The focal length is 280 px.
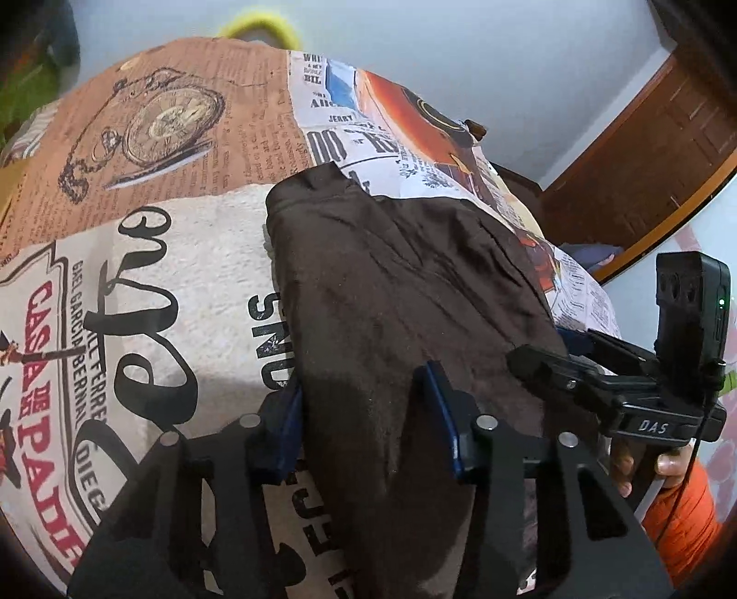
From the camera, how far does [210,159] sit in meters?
0.21

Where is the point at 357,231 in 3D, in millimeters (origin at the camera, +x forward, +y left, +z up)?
(149, 6, 36)

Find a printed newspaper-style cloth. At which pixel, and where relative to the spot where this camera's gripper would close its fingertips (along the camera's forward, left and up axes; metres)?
[152, 257], offset (0.013, 0.142, 0.061)

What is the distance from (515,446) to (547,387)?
0.275 ft

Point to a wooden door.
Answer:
(653, 152)

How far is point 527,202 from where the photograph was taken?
1858 mm

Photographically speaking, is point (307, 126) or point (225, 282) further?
point (307, 126)

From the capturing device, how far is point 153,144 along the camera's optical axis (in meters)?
0.20

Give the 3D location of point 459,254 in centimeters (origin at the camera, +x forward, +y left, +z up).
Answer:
(17.7, -5.9, 2.9)

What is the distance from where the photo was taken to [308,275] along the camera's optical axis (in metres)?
0.12

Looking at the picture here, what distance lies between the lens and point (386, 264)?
0.15 metres

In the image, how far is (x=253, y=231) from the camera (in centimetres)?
17.4

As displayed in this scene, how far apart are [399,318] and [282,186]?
0.10 meters

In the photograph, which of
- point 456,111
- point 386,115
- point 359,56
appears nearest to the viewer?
point 386,115

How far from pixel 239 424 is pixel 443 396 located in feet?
0.22

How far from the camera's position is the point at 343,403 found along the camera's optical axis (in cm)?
10.0

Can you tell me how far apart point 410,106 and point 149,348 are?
19.36 inches

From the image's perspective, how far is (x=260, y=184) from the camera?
209mm

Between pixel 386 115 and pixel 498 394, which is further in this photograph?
pixel 386 115

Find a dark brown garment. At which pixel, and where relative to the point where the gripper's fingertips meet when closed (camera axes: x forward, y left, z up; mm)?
(395, 286), offset (10, -13, 41)
